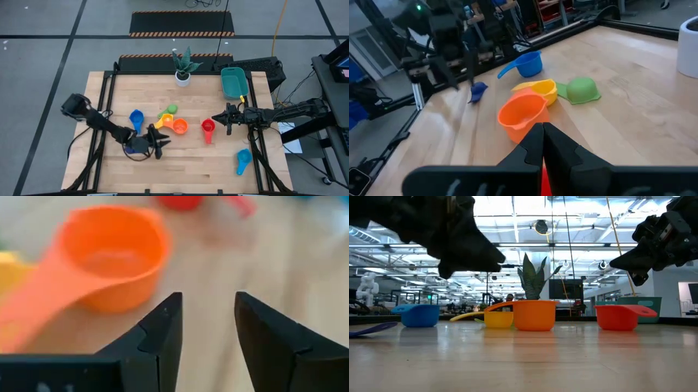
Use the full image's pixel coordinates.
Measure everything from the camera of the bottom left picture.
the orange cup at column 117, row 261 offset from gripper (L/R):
3 in left.
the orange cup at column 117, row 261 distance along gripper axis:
5 in.
